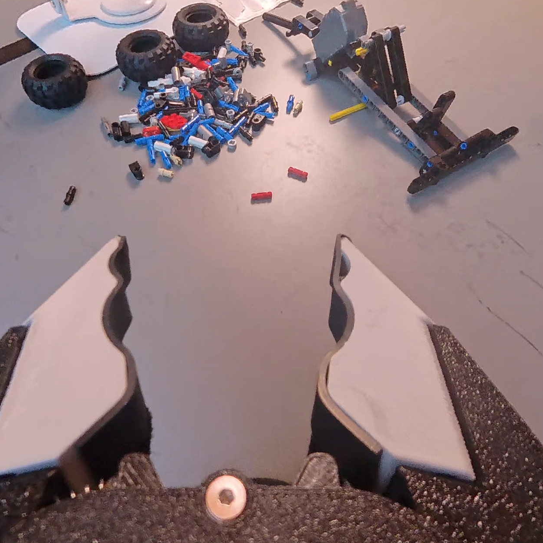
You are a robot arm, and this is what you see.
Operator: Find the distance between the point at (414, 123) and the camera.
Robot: 29.1 cm
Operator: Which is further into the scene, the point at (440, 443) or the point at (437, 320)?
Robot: the point at (437, 320)
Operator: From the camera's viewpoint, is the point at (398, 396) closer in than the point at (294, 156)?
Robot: yes
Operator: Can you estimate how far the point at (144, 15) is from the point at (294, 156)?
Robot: 25.7 cm
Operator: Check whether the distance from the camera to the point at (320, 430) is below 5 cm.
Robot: no
